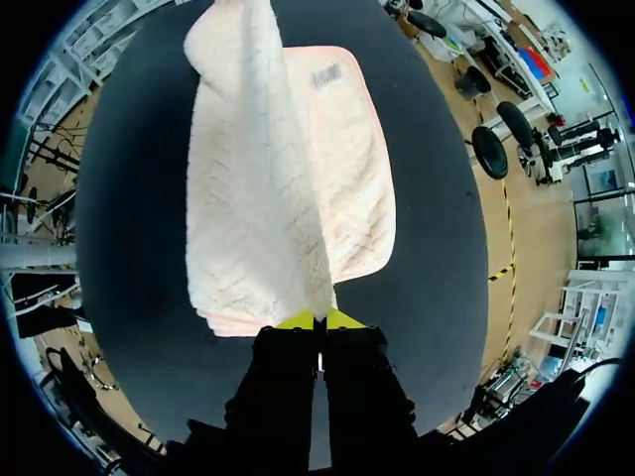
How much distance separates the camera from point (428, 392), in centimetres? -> 23.4 cm
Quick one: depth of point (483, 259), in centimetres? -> 25.3 cm
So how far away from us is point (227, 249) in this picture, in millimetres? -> 187 mm
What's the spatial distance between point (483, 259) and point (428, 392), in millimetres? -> 231 mm
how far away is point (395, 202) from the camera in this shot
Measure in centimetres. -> 23.4 cm
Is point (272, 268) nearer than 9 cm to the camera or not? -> no
